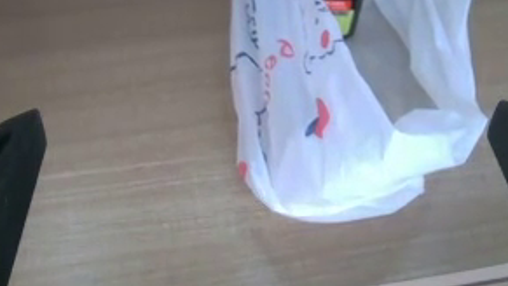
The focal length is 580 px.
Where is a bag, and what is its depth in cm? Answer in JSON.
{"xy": [344, 142], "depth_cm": 32.8}
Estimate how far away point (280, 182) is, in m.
0.375
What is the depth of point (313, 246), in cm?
41.5
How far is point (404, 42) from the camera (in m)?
0.514
